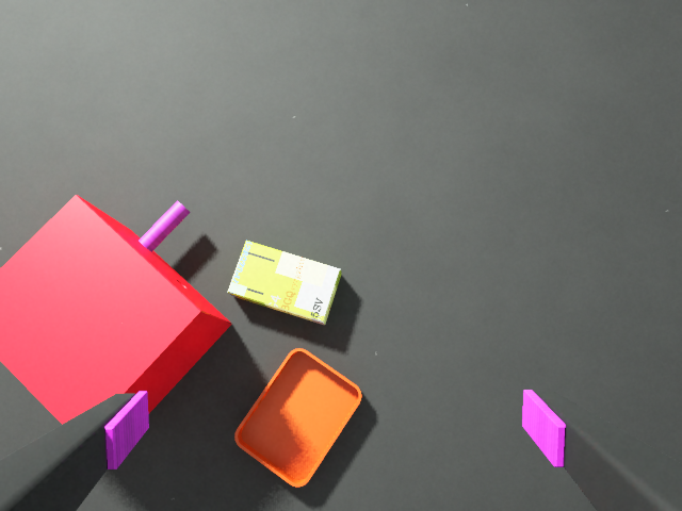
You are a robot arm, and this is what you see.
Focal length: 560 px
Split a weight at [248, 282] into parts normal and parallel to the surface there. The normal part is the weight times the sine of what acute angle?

90°

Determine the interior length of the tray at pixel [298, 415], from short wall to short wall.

61 millimeters

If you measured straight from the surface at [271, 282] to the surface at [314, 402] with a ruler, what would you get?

74 millimeters

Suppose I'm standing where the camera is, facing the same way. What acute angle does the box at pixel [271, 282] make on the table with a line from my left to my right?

18°

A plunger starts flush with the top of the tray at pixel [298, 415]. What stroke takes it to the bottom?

11 millimeters

